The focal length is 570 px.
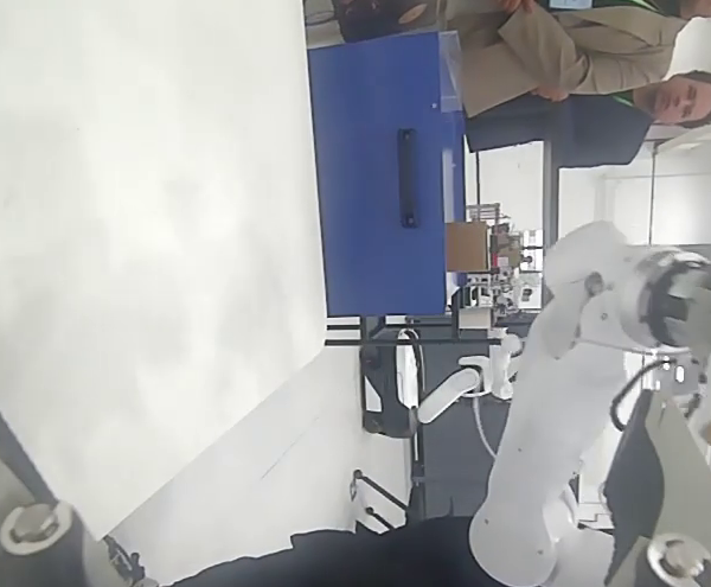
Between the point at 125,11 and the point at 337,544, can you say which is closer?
the point at 125,11

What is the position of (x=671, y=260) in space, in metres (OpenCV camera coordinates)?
(0.229, -0.024, 0.410)

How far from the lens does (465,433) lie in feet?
12.608

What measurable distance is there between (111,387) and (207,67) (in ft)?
0.933

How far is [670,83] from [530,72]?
0.878 meters

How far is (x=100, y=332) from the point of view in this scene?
332 mm

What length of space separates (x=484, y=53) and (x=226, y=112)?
123.1 centimetres

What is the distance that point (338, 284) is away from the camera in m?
0.883

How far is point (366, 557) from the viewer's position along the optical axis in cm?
92.1

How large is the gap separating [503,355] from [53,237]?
321.0cm

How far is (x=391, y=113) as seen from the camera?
860mm

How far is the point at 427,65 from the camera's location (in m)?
0.852

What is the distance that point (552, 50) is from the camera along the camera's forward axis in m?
1.487

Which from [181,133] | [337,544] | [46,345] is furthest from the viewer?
[337,544]

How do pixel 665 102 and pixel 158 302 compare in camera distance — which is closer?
pixel 158 302

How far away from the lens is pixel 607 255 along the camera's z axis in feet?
1.553

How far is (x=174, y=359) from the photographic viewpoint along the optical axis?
1.337 ft

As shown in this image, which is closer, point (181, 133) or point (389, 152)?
point (181, 133)

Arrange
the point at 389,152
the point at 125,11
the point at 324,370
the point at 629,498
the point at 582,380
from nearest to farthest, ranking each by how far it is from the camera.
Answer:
1. the point at 629,498
2. the point at 125,11
3. the point at 582,380
4. the point at 389,152
5. the point at 324,370

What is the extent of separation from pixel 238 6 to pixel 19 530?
0.567m

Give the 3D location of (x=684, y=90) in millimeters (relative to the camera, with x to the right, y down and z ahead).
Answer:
(1173, -723, 2068)

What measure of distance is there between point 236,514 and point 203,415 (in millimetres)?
1632

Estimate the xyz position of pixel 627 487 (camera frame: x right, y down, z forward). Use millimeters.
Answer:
(54, 38, 106)
